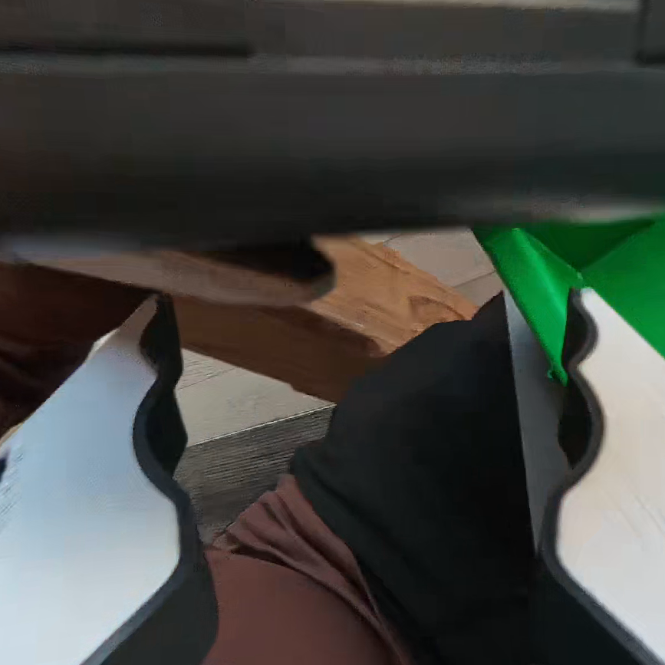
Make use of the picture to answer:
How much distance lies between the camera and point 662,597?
0.065 metres

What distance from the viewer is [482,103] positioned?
1.58 inches

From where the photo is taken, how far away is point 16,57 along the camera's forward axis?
36mm

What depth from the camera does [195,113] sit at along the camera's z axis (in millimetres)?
38

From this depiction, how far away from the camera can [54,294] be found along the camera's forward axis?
0.353 meters

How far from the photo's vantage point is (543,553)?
0.234 feet

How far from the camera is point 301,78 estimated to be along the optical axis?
3.8cm

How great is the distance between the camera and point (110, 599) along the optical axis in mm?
68

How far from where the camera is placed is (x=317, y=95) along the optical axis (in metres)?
0.039
